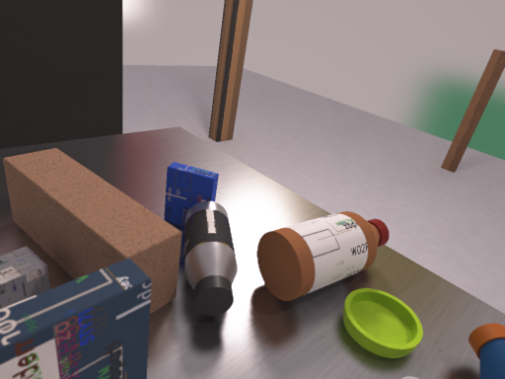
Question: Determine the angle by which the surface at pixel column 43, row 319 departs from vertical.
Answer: 90 degrees

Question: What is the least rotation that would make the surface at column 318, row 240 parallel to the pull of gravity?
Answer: 67 degrees

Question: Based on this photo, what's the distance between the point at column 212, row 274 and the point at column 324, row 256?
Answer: 94 mm

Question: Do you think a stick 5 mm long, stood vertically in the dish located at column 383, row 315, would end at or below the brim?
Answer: yes

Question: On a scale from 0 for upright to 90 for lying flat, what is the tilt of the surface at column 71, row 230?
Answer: 0 degrees

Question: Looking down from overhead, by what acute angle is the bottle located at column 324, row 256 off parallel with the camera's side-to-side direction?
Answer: 34 degrees

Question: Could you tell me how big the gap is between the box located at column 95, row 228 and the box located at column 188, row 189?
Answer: 66 mm

